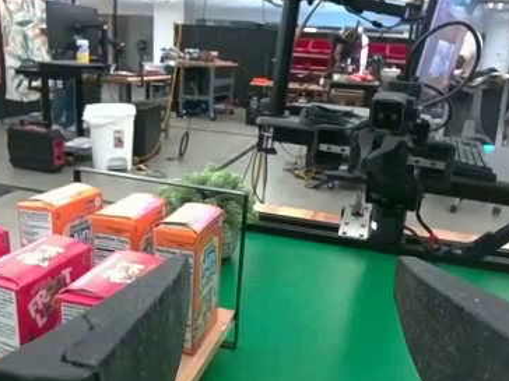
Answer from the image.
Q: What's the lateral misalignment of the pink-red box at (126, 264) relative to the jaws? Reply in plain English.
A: I'd say 96 millimetres to the left.
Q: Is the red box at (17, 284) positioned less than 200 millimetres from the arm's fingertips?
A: no
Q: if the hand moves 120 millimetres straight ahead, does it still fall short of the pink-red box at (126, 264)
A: yes
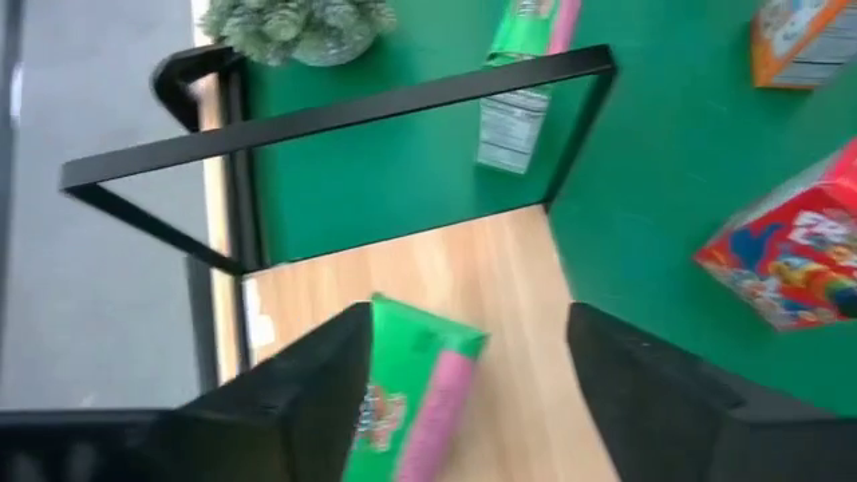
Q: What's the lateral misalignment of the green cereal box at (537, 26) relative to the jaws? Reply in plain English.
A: I'd say 43 millimetres to the right.
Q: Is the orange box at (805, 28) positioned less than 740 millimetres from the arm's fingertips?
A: yes
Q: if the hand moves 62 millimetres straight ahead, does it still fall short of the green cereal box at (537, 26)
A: yes
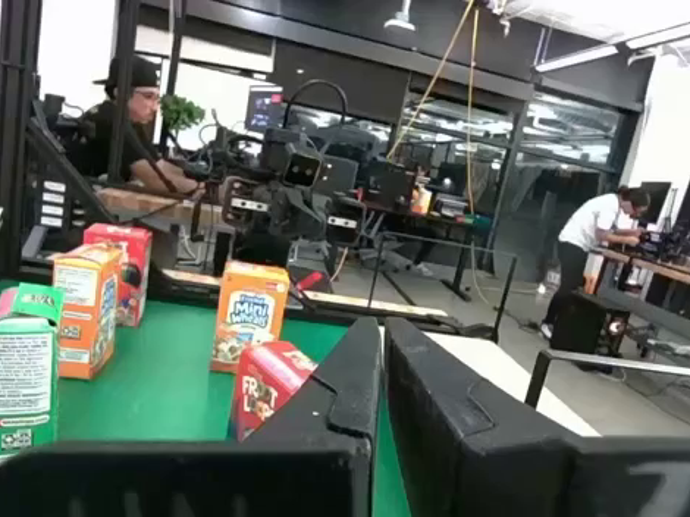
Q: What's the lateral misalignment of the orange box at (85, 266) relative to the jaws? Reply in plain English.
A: I'd say 251 millimetres to the left.
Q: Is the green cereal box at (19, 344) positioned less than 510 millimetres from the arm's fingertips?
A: yes
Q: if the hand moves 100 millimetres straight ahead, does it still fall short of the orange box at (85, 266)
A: yes
